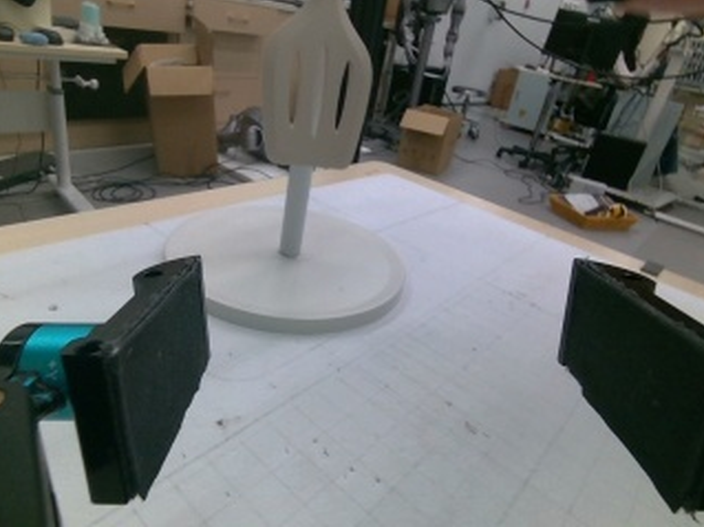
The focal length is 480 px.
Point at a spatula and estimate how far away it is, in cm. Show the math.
Location: (316, 67)
Edges: (265, 127), (360, 127)
Apparent size = 360 - 265 = 95 px
Actual size ≈ 7.2 cm
Depth = focal length · actual size / apparent size = 480 · 7.2 / 95 = 36.4 cm
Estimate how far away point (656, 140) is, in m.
3.224
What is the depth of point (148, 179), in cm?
230.5
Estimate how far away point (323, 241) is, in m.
0.458
